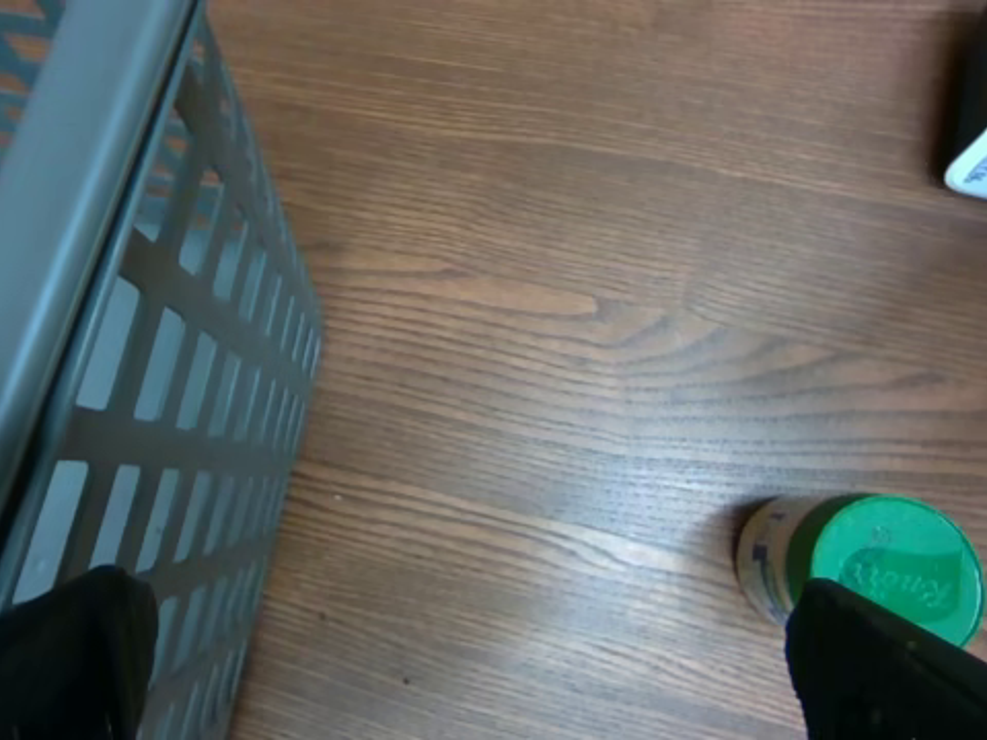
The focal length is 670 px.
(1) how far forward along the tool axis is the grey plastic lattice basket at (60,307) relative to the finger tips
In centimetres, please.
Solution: 0.9
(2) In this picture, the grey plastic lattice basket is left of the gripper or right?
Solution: left
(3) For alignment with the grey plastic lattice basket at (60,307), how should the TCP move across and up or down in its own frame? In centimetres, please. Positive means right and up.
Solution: -5.0, 4.2
